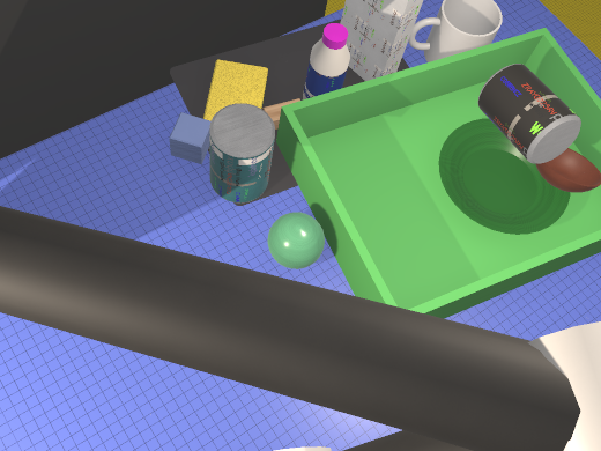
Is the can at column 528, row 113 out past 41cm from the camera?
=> yes
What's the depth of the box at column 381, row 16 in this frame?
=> Close to 83.1cm.
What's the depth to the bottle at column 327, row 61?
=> Somewhere near 81.6cm.
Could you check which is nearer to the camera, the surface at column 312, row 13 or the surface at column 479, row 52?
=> The surface at column 479, row 52 is closer to the camera.
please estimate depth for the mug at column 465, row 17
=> About 96.2cm.
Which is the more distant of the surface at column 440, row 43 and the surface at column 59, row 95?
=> The surface at column 59, row 95 is the more distant one.
